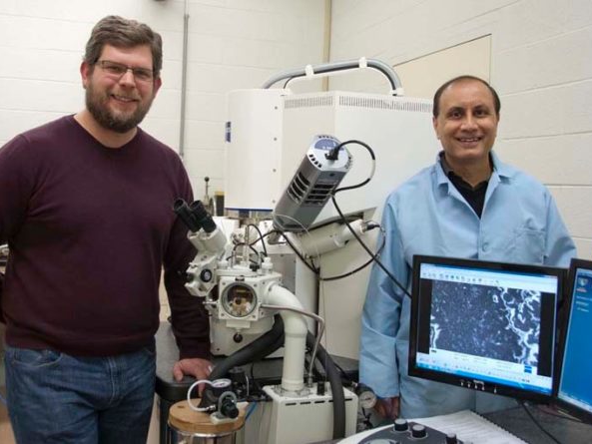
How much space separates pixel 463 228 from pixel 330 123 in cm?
47

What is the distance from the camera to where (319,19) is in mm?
3785

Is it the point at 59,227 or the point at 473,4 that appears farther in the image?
the point at 473,4

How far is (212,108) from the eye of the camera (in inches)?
140

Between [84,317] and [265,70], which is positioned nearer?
[84,317]

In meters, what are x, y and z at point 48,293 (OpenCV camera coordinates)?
(-0.57, 0.16, 1.23)

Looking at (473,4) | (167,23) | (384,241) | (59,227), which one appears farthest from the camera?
(167,23)

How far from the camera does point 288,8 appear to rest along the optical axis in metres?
3.69

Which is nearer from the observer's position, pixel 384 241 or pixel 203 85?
pixel 384 241

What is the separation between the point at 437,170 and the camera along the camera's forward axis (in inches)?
56.7

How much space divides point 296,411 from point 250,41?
2.87m

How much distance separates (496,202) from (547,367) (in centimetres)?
45

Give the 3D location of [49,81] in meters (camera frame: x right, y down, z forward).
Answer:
(-1.47, -0.84, 3.22)

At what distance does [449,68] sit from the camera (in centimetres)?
265

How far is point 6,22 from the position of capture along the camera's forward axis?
3.12 m

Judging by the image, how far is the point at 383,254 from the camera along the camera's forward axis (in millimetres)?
1443

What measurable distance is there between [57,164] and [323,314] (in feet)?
2.93

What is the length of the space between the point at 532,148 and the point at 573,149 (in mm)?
189

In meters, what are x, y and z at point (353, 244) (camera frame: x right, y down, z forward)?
(0.17, 0.07, 1.64)

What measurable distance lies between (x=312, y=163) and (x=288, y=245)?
0.42 meters

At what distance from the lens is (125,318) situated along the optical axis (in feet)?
4.26

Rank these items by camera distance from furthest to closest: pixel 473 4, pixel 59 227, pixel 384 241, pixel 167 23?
pixel 167 23, pixel 473 4, pixel 384 241, pixel 59 227

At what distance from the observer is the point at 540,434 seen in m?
1.18
